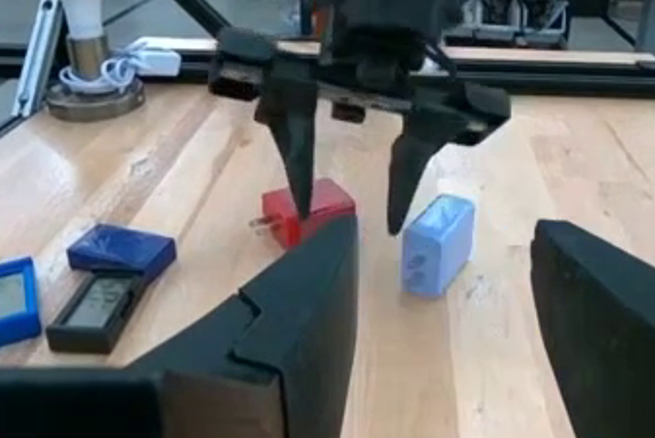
What's the approach distance from the fingertips to the pale blue cube in m? Reply in plain English.
Answer:
0.252 m forward.
End effector frame, image vertical: up or down toward the pale blue cube? Reply in plain English.
Answer:
Down, in the camera frame.
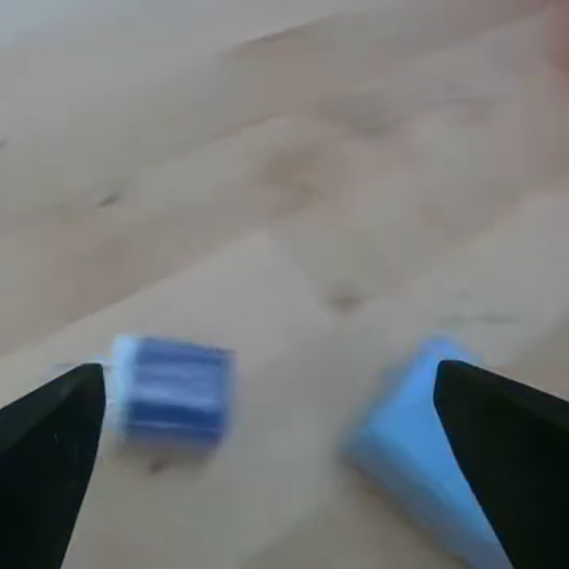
What's the approach distance from the fingertips to the small purple-and-white cube located at column 171, row 392 in m? Reply in plain English.
Answer:
0.025 m forward.
End effector frame, image vertical: up or down toward the pale blue cube located at column 418, row 435? Reply in plain English.
Answer:
Down, in the camera frame.
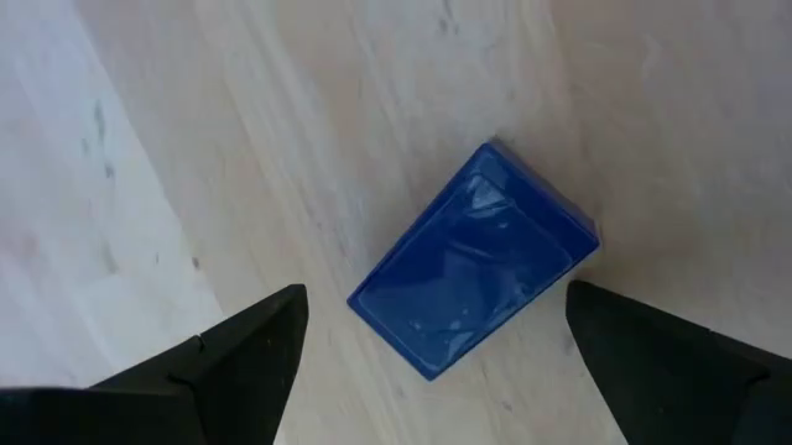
End effector frame, image vertical: up or down toward the small blue flat block? Reply in plain English.
Answer:
Up, in the camera frame.
